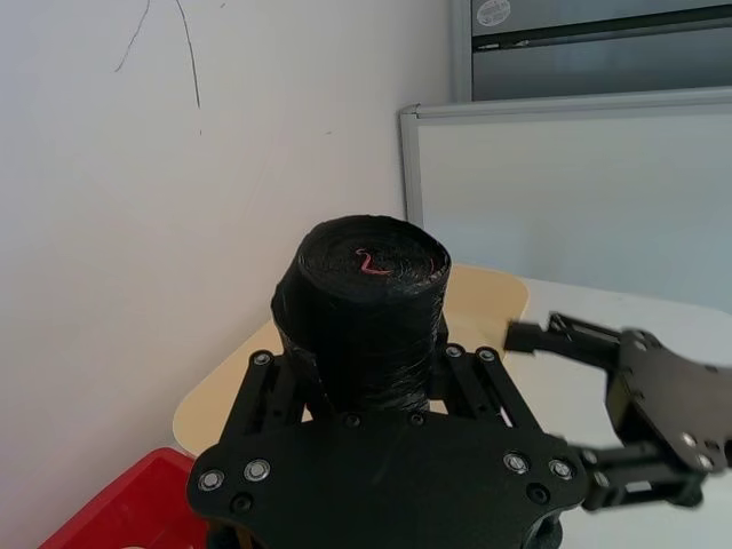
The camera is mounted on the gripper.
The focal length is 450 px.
Note to self: check how much farther the spot at pixel (x=104, y=262) is from the camera than the spot at pixel (x=387, y=422). [meters]
Answer:
Roughly 0.266 m
Quick one: depth of the spot at pixel (x=519, y=511)? [meters]
Answer:
Roughly 0.095 m
How far into the scene is the spot at pixel (x=153, y=533), counting from the camera? [meters]
Answer:
Roughly 0.388 m
